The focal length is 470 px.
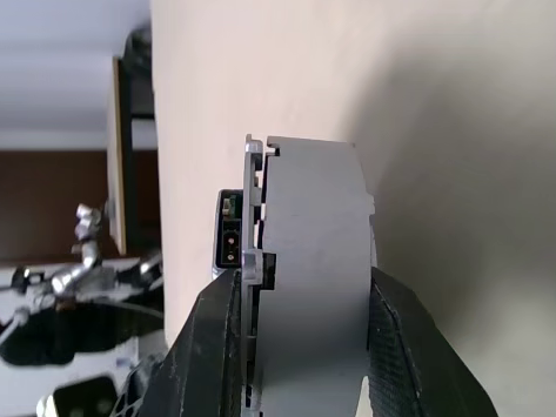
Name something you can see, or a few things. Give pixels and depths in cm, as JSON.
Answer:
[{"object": "housing", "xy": [308, 287], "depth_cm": 8.8}]

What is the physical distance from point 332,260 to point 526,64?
69 millimetres

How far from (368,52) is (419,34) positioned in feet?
0.092

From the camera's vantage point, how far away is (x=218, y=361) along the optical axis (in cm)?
7.0

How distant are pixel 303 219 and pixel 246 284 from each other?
0.017m

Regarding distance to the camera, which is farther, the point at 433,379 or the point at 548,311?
the point at 548,311

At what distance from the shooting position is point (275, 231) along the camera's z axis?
9.1 cm

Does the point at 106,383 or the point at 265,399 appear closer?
the point at 265,399

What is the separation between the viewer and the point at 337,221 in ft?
0.302

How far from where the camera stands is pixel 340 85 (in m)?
0.192

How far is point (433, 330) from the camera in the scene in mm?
76

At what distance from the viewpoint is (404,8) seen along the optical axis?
15.2cm

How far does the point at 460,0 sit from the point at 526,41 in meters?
0.026

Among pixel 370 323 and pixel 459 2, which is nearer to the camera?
pixel 370 323

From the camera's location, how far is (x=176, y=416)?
0.062 meters

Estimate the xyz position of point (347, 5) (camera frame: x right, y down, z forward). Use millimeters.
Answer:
(27, -80, 184)

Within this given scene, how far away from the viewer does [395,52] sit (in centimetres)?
15.8

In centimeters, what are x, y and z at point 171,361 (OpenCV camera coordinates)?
(-1.7, 2.4, 7.1)
